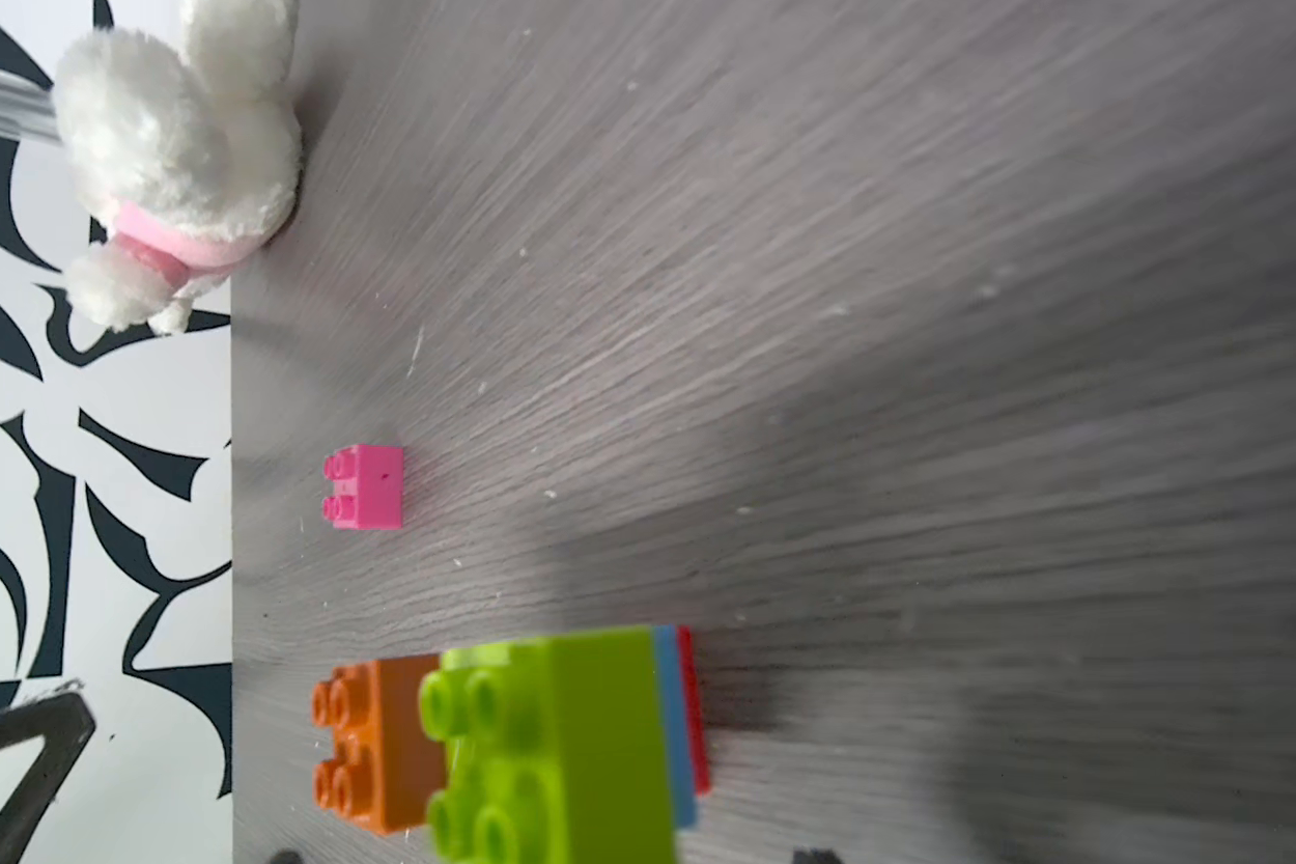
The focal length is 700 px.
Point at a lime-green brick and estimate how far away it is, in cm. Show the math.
Pixel: (551, 812)
Edges: (447, 786), (665, 763)
Size in pixels = sqrt((665 - 447)^2 + (786 - 763)^2) = 219 px
Real size ≈ 3.2 cm
Distance = focal length * real size / size in pixels = 700 * 3.2 / 219 = 10.2 cm
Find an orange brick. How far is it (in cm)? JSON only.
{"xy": [377, 782], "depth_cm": 13.6}
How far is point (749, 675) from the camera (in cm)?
13.3
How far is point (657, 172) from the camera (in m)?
0.160
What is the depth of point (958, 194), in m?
0.103
